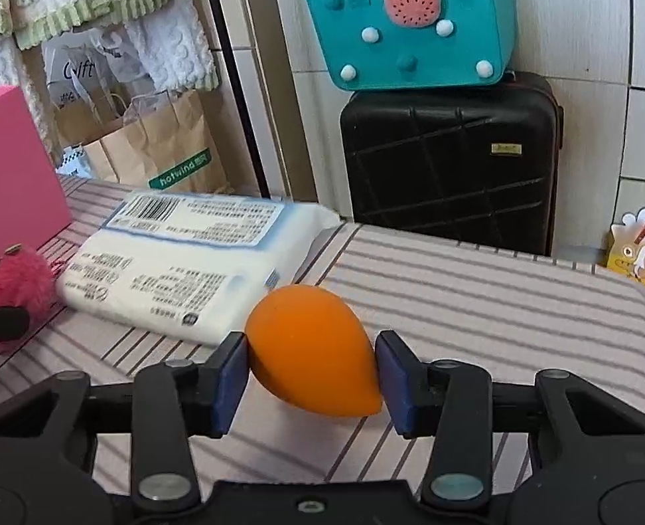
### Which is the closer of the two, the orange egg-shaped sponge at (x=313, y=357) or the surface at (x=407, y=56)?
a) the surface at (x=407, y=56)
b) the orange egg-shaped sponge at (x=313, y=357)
b

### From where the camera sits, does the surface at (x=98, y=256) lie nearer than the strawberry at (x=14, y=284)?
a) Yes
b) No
b

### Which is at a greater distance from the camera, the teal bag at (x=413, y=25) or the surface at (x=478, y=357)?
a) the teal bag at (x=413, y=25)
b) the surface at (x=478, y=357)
a

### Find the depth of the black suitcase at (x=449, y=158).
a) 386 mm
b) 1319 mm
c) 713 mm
c

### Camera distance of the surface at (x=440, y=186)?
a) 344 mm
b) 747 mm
b

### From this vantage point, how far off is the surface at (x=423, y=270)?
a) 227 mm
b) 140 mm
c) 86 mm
a

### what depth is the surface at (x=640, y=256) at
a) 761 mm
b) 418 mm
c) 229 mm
a

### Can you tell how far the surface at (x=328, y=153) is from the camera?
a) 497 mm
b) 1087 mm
b

